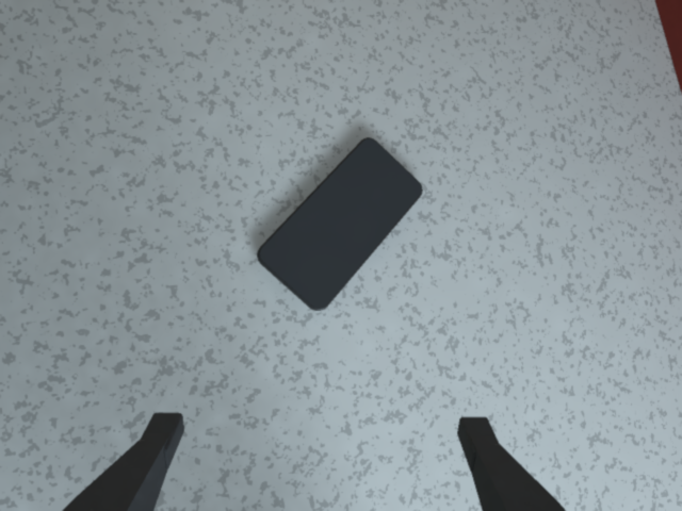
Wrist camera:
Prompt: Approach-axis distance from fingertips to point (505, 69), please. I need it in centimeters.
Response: Roughly 37.0 centimeters

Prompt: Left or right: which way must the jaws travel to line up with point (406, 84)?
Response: Right

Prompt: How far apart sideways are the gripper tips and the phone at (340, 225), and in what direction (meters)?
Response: Right by 0.010 meters

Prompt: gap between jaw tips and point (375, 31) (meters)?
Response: Roughly 0.382 meters

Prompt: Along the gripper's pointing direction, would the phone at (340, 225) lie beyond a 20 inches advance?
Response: No

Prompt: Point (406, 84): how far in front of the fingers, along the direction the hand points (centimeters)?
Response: Roughly 33.3 centimeters

